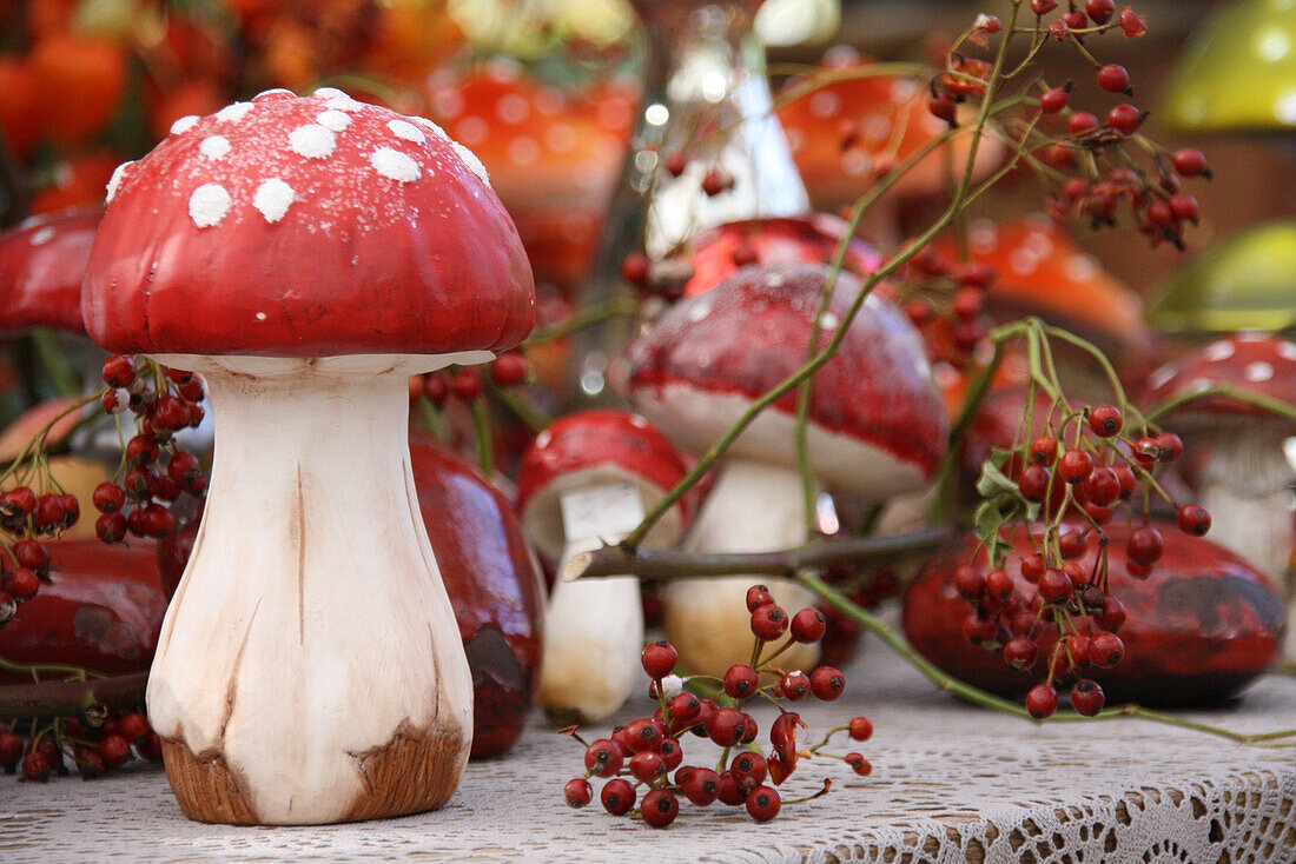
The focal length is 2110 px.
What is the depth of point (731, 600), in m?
0.594
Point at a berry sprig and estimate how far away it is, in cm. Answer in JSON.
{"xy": [1062, 536], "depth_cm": 49.8}
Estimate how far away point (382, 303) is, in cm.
43.2
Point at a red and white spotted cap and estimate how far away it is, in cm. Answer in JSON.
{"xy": [308, 240], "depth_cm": 43.1}
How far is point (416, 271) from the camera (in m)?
0.435
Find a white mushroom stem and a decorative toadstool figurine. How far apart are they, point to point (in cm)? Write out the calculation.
White mushroom stem: at (315, 597), depth: about 45.6 cm
Decorative toadstool figurine: at (310, 442), depth: about 46.0 cm
Offset across the image: about 3.4 cm
Depth offset = 46.0 - 45.6 = 0.4 cm
Total distance = sqrt(offset across the image^2 + depth offset^2) = sqrt(3.4^2 + 0.4^2) = 3.4 cm
